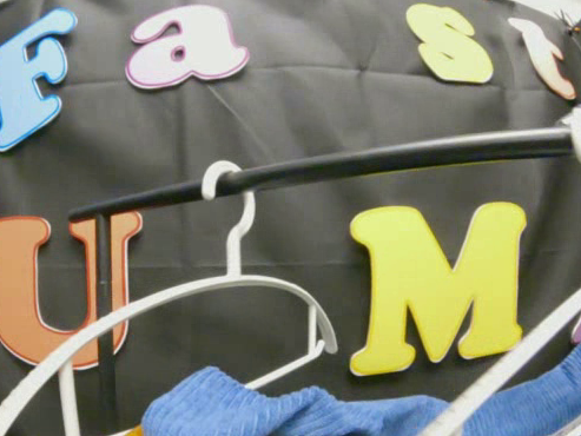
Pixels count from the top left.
[request] Quick one: depth of pixel (416,77)? No need to be exact.
[reply] 672 mm.
[request] Range to pixel (133,324)? No need to be exact.
[reply] 508 mm.
[request] What's the length of the vector from pixel (321,47) to pixel (177,358)? No need to be exact.
[reply] 672 mm.
[request] Length of the straight line joining pixel (225,79) and pixel (133,324)? No need to be exact.
[reply] 492 mm.
[request] Let me know how far beyond pixel (378,344) pixel (321,47) sits along the viewing direction. No need to be exact.
[reply] 104 mm.
[request] Pixel (225,79) is less than 1400 mm from camera, true? Yes or no?
[reply] Yes.
[request] What's the distance from my viewpoint to pixel (27,363)? No need to be exact.
[reply] 471 mm.
[request] distance pixel (378,344) and pixel (416,77)
No need to be exact.
[reply] 552 mm.
